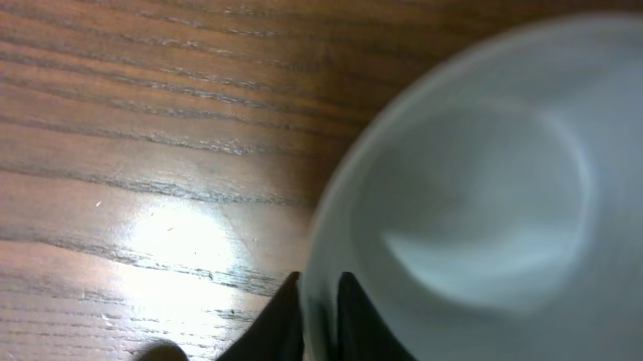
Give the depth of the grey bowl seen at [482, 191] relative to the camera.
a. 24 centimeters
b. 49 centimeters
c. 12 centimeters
c
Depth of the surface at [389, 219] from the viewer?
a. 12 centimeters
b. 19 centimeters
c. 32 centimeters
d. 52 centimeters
a
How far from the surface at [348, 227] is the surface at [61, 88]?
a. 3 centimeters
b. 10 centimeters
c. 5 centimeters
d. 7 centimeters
b
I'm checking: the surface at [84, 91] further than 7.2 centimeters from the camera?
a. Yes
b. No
a
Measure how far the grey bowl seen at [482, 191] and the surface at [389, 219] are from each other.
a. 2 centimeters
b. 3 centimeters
b
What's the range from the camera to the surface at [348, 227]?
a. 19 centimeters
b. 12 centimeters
b
